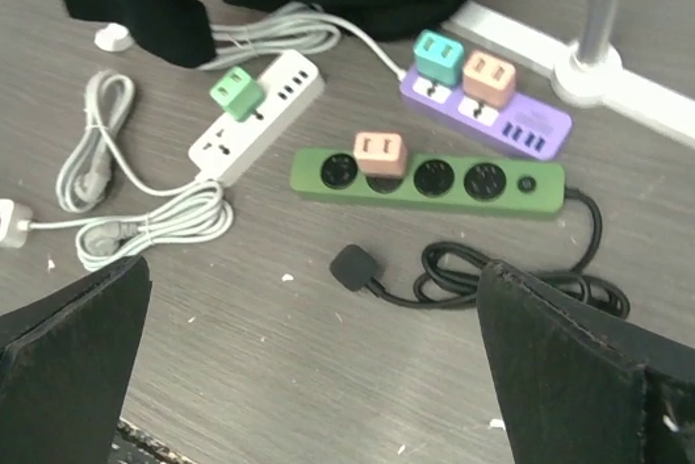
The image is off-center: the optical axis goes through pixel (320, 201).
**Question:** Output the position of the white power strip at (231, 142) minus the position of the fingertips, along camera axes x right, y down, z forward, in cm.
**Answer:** (-8.7, -7.8, 43.0)

